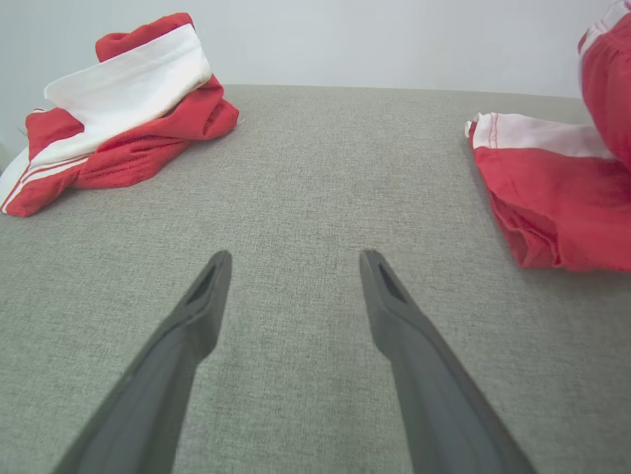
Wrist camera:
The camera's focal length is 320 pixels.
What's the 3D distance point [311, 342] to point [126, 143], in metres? Close to 0.216m.
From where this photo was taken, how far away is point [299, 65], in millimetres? Around 594mm.
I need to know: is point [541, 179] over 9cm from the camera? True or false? True
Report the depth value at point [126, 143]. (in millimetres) I'd say 246mm.
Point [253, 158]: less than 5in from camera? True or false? False
